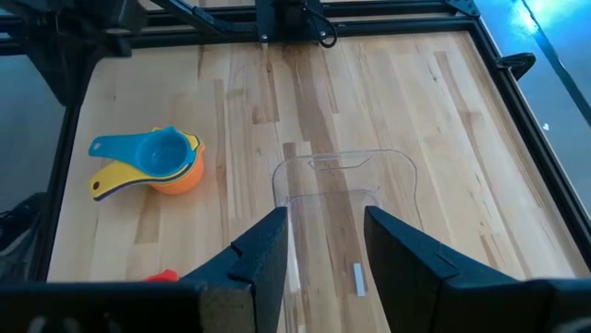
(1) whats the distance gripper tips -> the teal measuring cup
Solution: 35.5 cm.
